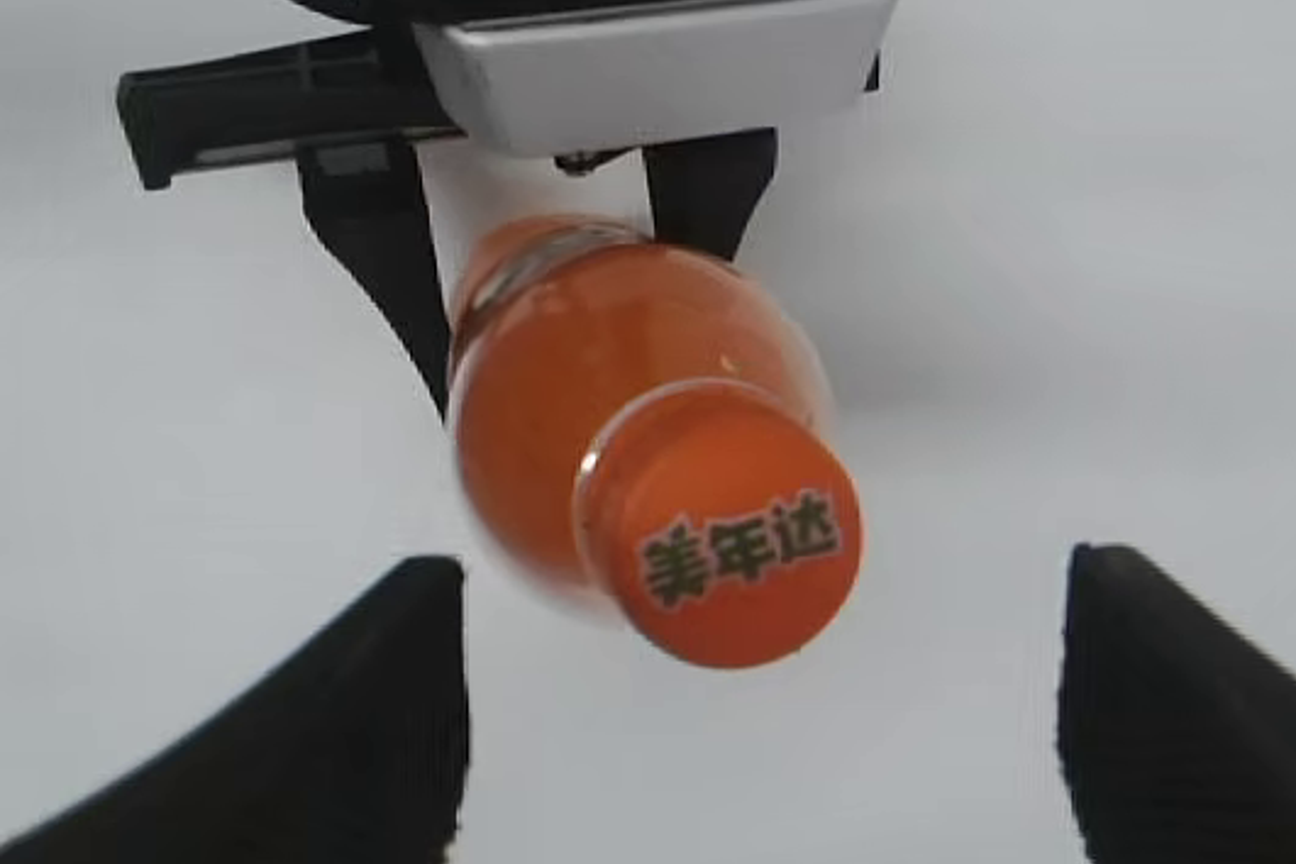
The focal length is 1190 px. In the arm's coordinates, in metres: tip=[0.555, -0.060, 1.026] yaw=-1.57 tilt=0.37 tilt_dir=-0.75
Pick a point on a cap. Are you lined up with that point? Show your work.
Cap: at (733, 525)
Going straight down, the gripper lands at: (746, 609)
Error right in the picture ≈ -0.002 m
Error up in the picture ≈ 0.010 m
Picture right, in the arm's axes = (cos(yaw), sin(yaw)) = (cos(-1.57), sin(-1.57)) = (0.001, -1.000)
Picture up, in the arm's axes = (-sin(yaw), cos(yaw)) = (1.000, 0.001)
Move = error right * picture right + error up * picture up = -0.002 * (0.001, -1.000) + 0.010 * (1.000, 0.001) = (0.010, 0.002) m
Target = tip + move = (0.555, -0.060) + (0.010, 0.002) = (0.565, -0.058) m
Distance to move = sqrt(0.010^2 + 0.002^2) = 0.010 m
Lined up (within 0.02 m)? 0.010 < 0.02, so yes
